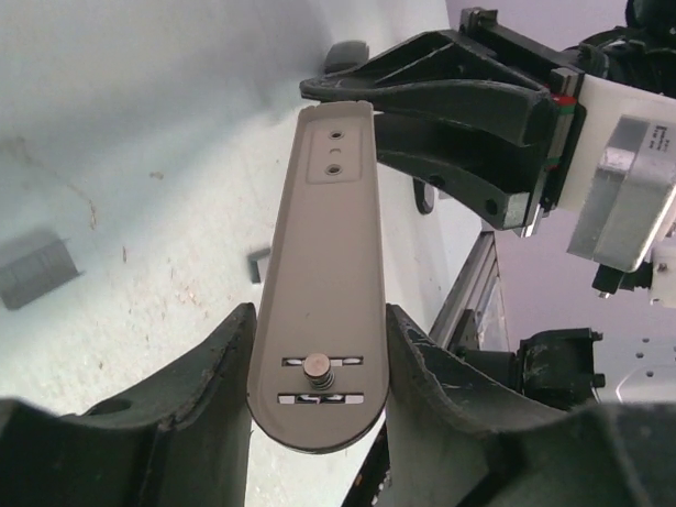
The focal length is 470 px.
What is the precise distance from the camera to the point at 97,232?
0.562 feet

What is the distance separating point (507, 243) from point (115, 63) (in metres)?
0.705

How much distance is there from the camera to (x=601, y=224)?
160mm

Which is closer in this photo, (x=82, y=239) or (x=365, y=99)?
(x=82, y=239)

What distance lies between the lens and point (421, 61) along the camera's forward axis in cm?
23.5

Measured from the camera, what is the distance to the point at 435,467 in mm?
67

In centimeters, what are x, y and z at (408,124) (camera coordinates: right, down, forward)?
(3.7, -6.8, 25.1)

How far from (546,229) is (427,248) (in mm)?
345

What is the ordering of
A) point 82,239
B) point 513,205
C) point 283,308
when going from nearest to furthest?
point 283,308
point 82,239
point 513,205

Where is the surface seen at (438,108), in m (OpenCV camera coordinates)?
(0.045, -0.065, 0.214)

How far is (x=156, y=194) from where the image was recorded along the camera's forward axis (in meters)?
0.196

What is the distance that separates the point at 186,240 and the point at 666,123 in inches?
7.40

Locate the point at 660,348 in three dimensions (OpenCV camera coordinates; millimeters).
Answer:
(283, 83, 419)

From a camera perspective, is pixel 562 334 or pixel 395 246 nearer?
pixel 395 246

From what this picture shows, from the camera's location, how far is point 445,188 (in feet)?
0.776

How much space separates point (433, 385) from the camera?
8.3 centimetres

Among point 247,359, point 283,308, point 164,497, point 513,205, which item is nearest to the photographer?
point 164,497

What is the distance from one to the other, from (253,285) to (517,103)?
0.150 metres

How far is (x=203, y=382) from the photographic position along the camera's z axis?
84 millimetres

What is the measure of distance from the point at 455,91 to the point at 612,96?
0.060 meters

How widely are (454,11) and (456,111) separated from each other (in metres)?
0.538

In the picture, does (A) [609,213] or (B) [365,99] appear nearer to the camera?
(A) [609,213]

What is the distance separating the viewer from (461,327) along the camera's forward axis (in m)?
0.569
